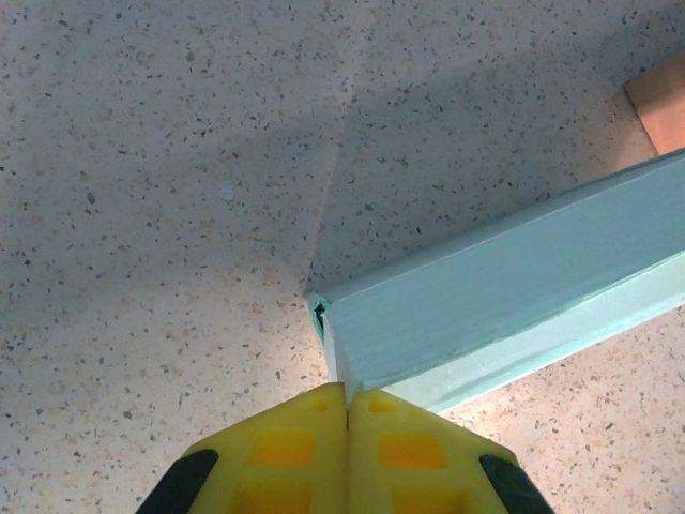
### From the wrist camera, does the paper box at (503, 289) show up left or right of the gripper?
right

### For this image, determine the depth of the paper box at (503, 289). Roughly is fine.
4 inches

